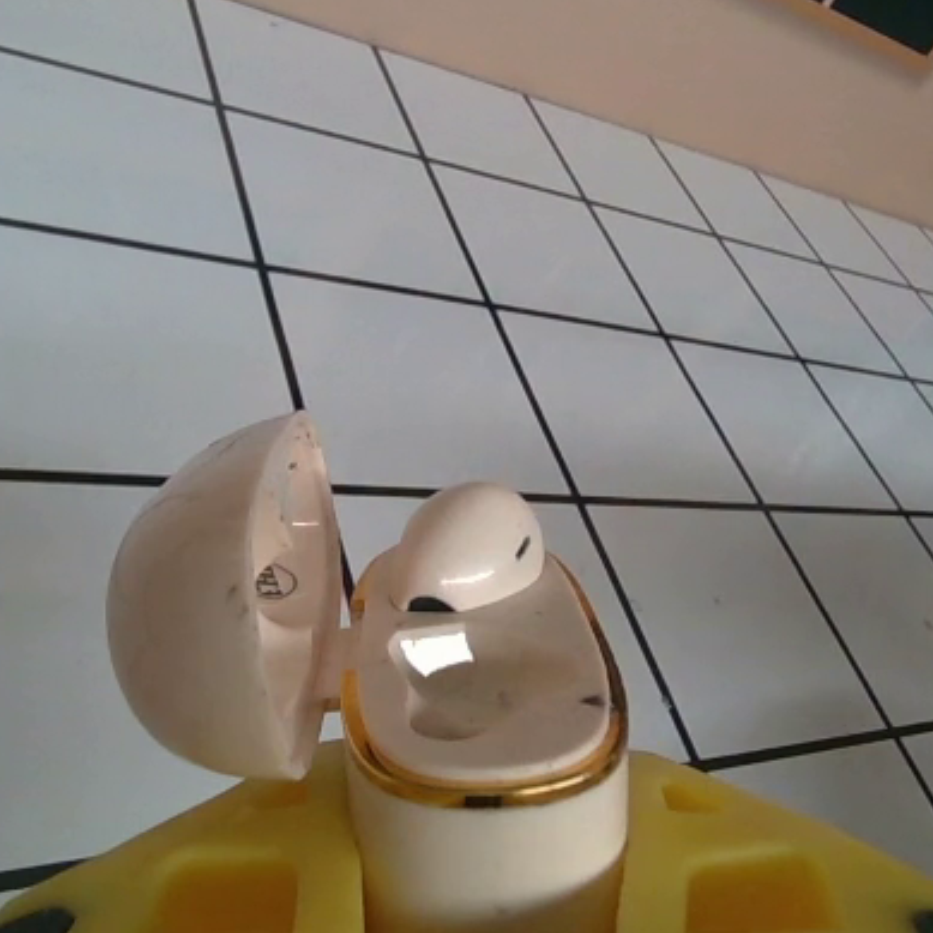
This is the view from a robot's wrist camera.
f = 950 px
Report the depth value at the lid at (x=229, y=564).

2.9in

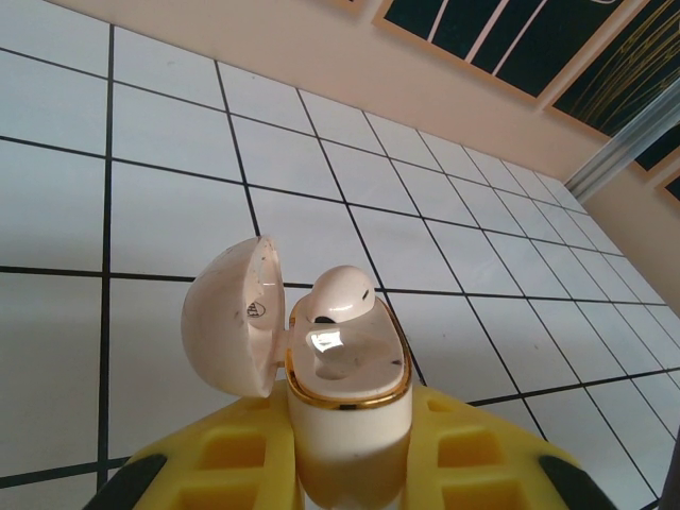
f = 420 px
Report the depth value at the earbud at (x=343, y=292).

3.2in

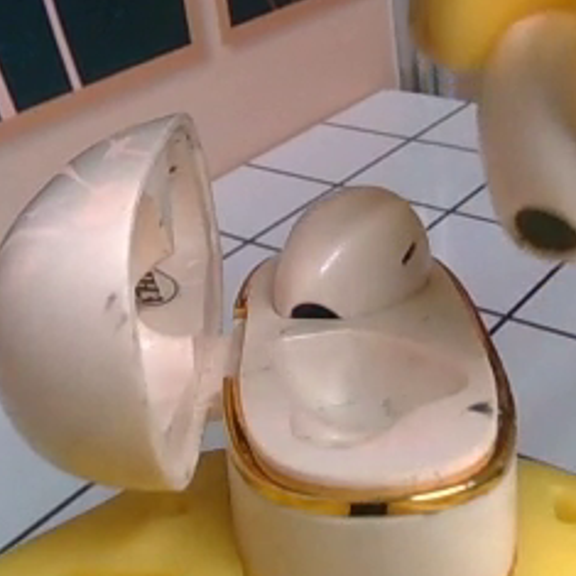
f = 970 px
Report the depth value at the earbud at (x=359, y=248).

3.4in

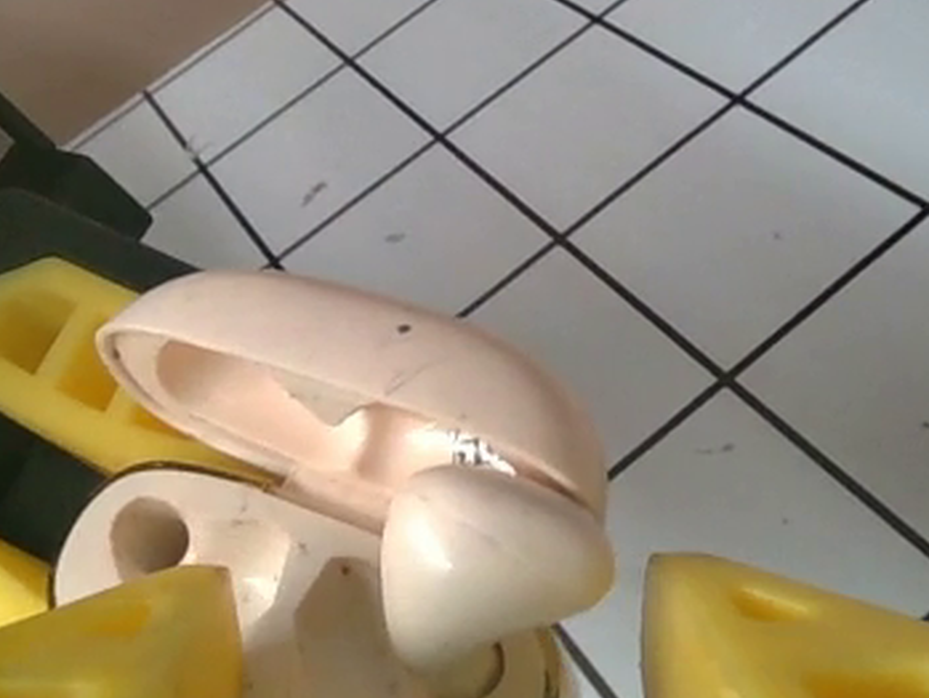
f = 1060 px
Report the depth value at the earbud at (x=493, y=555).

3.2in

